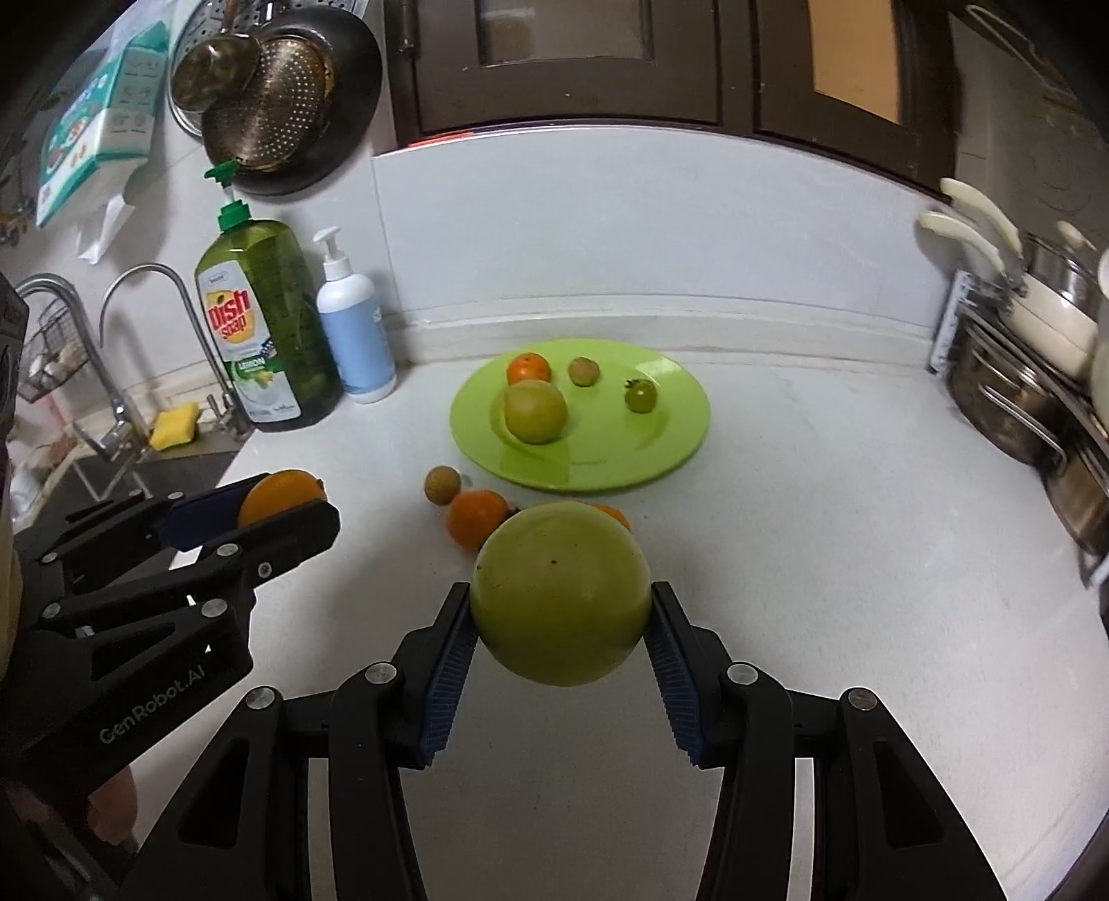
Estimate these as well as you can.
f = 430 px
> Confirm or deny: the big green fruit at (560, 593) is wider than 8 cm.
No.
> What's the distance to the big green fruit at (560, 593) from the camera position? Answer in centimetres. Use a full sentence.
The big green fruit at (560, 593) lies at roughly 9.3 cm from the camera.
